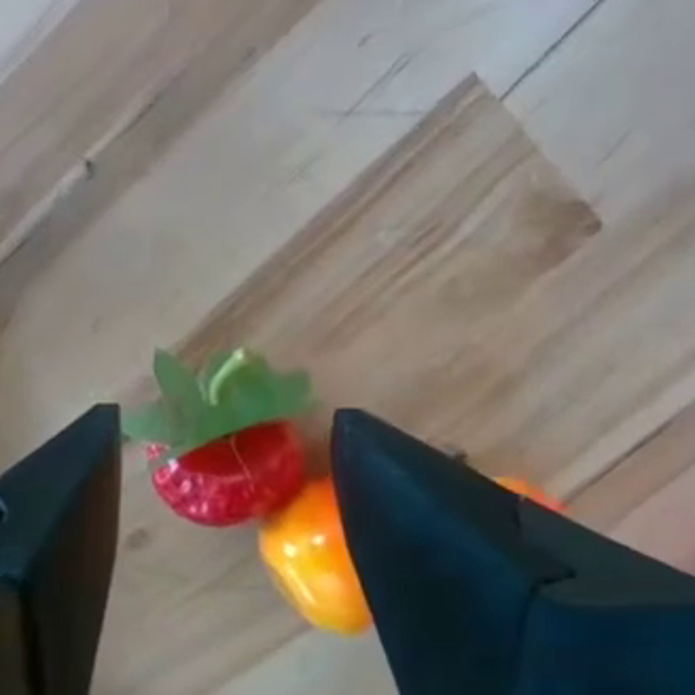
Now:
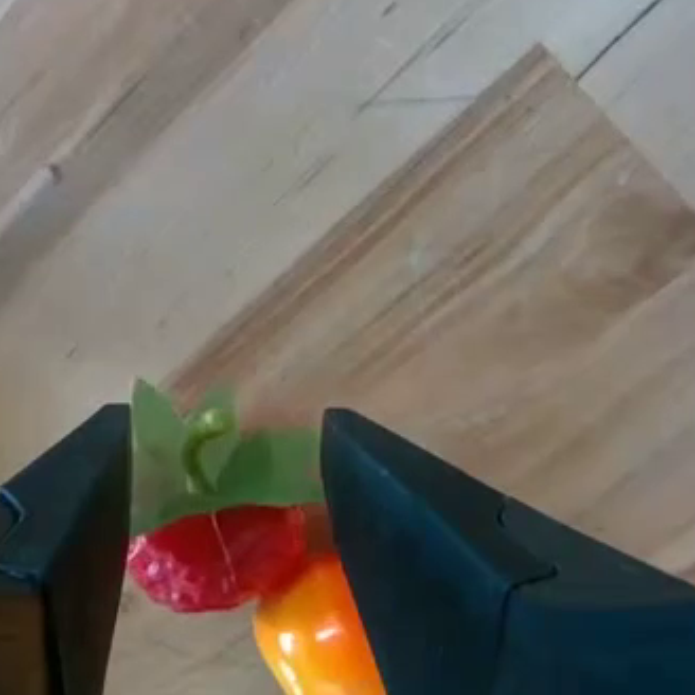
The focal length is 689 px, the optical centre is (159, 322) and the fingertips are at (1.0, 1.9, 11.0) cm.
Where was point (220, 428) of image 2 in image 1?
[247, 362]
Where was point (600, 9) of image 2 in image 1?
[517, 48]
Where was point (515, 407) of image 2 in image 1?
[459, 355]
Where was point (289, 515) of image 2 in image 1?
[290, 443]
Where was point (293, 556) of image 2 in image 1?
[292, 478]
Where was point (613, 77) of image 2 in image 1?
[528, 98]
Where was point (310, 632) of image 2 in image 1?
[308, 537]
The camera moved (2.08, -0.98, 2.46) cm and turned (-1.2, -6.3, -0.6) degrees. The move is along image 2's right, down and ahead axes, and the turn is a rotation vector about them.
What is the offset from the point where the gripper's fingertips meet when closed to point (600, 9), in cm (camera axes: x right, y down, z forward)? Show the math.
Match in image 1: (517, 48)
Lens distortion: small
With the camera's turn undone = (517, 48) rotated by (1.2, 6.3, 0.6) degrees = (627, 16)
Shift in x = 627 - 600 = 27 px
Pixels from centre = 627 - 159 = 468 px
Depth = (focal length × move right - pixels from centre × move ahead) / shift = (689 × 2.08 - 468 × 2.46) / 27 = (1433.12 - 1151.28) / 27 = 281.84 / 27 = 10.4 cm
Right of the camera ≈ 6.8 cm
Down from the camera ≈ -4.8 cm
From the fingertips = (right, down, depth) - fingertips = (6.8, -4.8, 10.4) - (1.0, 1.9, 11.0) = (5.8, -6.7, -0.6) cm
Between the fingers? no
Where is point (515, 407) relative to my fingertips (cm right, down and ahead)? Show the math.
Match in image 1: (459, 355)
Lens distortion: small
With the camera's turn undone = (459, 355) rotated by (1.2, 6.3, 0.6) degrees = (553, 346)
Shift in y = 346 - 407 = -61 px
Pixels from centre = 346 - 322 = 24 px
Depth = (focal length × move down - pixels from centre × move ahead) / shift = (689 × (-0.98) - 24 × 2.46) / (-61) = (-675.22 - 59.04) / (-61) = -734.26 / (-61) = 12.0 cm
Right of the camera = (x - centre x) × depth / focal length = (515 - 159) × 12.0 / 689 = 6.2 cm
Down from the camera = (y - centre y) × depth / focal length = (407 - 322) × 12.0 / 689 = 1.5 cm
From the fingertips = (right, down, depth) - fingertips = (6.2, 1.5, 12.0) - (1.0, 1.9, 11.0) = (5.2, -0.4, 1.0) cm
Between the fingers? no
